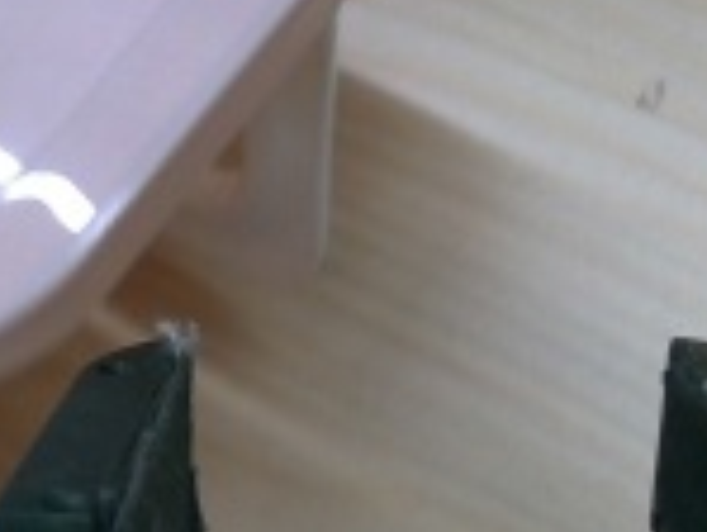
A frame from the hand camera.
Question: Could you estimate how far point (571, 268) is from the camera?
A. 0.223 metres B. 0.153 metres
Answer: A

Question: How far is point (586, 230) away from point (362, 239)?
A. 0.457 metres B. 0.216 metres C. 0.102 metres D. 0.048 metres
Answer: D

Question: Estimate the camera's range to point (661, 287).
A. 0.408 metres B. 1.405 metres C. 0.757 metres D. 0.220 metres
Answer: D

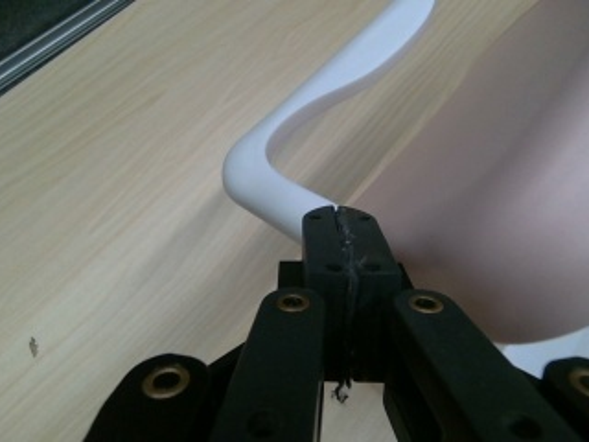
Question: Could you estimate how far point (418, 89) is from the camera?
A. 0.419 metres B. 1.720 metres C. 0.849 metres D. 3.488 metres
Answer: A

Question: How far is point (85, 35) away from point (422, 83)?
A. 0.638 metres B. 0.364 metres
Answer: B

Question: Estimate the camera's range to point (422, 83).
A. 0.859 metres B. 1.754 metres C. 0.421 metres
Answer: C

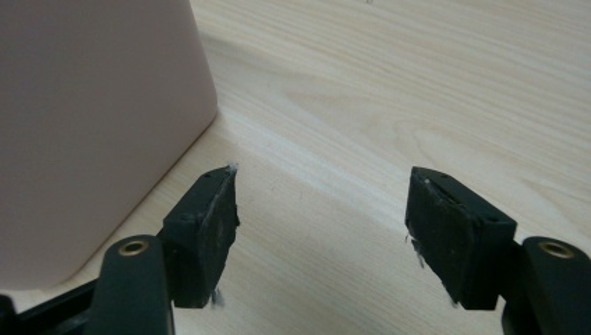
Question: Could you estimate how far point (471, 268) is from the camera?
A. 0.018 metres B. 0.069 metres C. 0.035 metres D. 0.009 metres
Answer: B

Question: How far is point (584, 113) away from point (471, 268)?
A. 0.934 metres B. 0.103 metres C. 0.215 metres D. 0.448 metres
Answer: C

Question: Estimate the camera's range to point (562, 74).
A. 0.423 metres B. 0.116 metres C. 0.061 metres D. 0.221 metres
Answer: D

